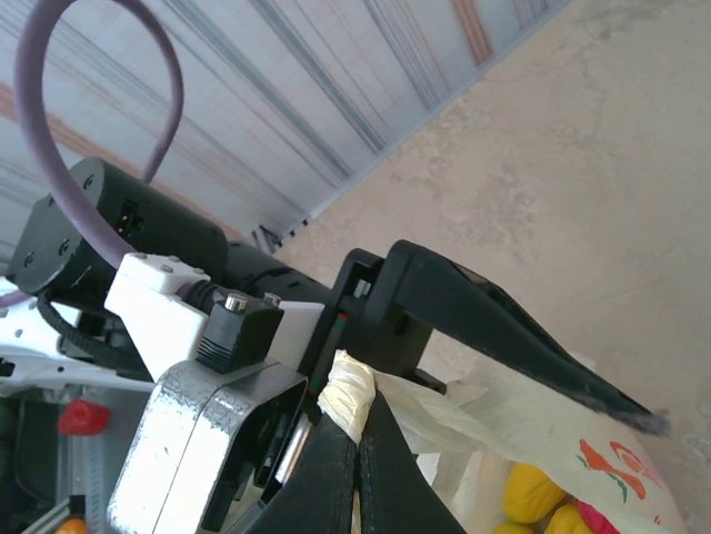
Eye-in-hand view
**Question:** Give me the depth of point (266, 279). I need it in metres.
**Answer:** about 0.204 meters

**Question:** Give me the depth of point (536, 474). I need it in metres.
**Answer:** about 0.373 meters

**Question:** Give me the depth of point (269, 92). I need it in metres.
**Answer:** about 0.625 meters

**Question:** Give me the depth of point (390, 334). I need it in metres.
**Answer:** about 0.153 meters

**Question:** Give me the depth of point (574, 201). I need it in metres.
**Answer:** about 0.505 meters

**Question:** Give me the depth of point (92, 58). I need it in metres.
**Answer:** about 0.512 meters

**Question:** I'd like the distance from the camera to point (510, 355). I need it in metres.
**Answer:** about 0.141 meters

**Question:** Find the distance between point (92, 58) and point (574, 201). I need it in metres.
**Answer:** about 0.590 meters

